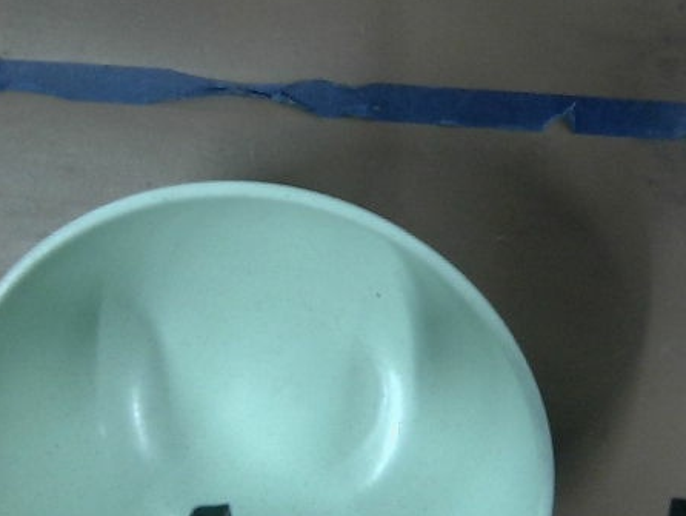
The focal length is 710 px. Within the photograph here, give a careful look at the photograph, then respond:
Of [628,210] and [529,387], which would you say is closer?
[529,387]

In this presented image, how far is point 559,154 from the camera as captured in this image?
0.616ft

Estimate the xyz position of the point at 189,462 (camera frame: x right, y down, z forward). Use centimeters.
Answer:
(-4.5, 6.0, 21.2)

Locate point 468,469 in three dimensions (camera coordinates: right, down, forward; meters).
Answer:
(0.032, 0.055, 0.182)

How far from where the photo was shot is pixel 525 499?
15.9cm

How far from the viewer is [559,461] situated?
0.682 feet

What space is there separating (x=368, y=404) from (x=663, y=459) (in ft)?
0.293

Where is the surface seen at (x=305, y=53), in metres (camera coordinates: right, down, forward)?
(-0.010, -0.054, 0.189)

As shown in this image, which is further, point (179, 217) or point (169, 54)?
point (169, 54)

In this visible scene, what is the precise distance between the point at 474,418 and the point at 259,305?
6.7 cm

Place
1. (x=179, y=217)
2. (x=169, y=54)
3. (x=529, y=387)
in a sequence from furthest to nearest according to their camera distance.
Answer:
(x=169, y=54), (x=179, y=217), (x=529, y=387)

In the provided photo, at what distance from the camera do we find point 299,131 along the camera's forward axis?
194 mm

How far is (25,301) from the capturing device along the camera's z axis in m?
0.161

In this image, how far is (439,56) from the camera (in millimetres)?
185

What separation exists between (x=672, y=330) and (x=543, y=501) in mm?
73

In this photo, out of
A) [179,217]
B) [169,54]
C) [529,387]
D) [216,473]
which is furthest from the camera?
[216,473]

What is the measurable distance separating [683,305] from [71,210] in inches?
6.86

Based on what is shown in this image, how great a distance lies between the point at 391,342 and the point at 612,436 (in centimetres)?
7.2

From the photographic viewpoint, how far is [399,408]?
0.661 ft

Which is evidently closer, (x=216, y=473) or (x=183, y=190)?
(x=183, y=190)

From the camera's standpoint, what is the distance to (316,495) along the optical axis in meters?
0.211

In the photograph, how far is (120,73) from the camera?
0.640ft
